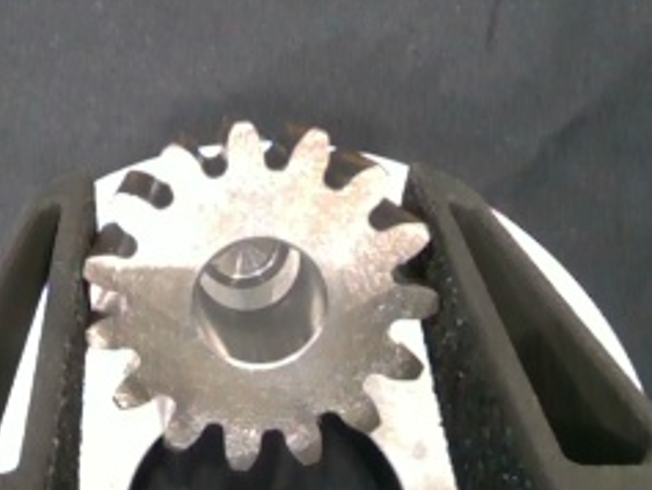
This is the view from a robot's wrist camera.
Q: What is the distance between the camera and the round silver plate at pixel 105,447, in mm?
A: 148 mm, roughly.
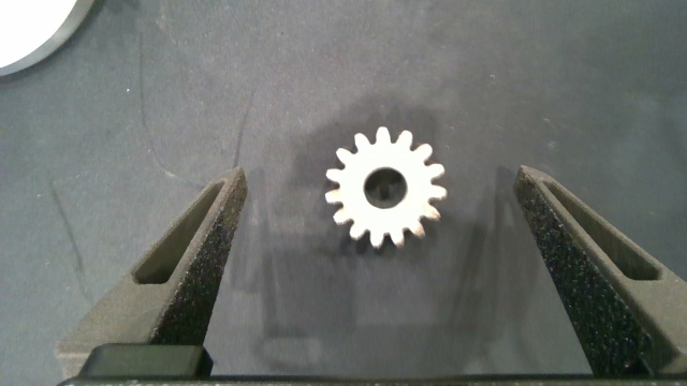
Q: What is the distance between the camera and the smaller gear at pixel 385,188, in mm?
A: 141 mm, roughly.
